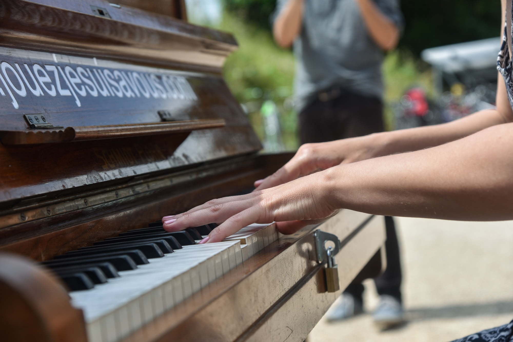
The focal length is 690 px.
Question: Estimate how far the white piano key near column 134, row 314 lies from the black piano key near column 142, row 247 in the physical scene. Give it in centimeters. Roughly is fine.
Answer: 11 cm

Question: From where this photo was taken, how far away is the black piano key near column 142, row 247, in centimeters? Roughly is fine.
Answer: 60 cm

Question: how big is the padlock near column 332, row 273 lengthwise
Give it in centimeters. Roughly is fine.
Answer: 5 cm

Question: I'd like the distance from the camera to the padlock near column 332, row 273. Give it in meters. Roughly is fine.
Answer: 0.73 m

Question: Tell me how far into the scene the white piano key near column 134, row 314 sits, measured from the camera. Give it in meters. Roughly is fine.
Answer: 0.49 m

